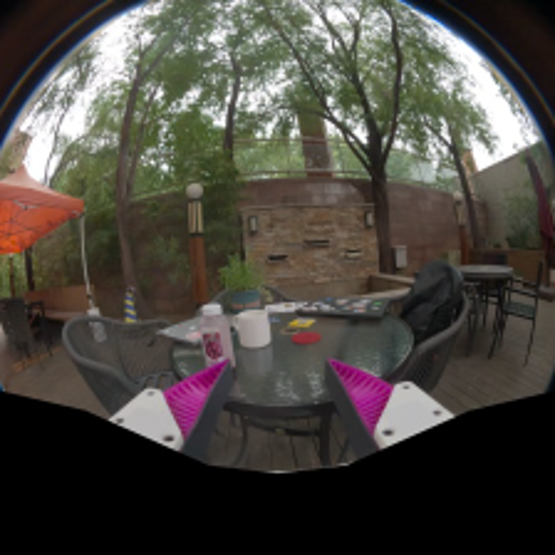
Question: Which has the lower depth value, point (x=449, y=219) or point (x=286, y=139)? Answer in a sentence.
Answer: Between point (x=449, y=219) and point (x=286, y=139), the one more in the foreground is point (x=286, y=139).

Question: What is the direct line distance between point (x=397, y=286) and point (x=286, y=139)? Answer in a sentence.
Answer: Going straight from point (x=397, y=286) to point (x=286, y=139) covers 10.5 ft.

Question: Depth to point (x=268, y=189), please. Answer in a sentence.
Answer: Point (x=268, y=189) appears at a camera distance of 11.7 ft.

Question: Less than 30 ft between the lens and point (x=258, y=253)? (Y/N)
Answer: Y

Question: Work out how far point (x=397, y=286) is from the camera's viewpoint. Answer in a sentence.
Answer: Relative to the camera, point (x=397, y=286) sits at a depth of 9.8 ft.

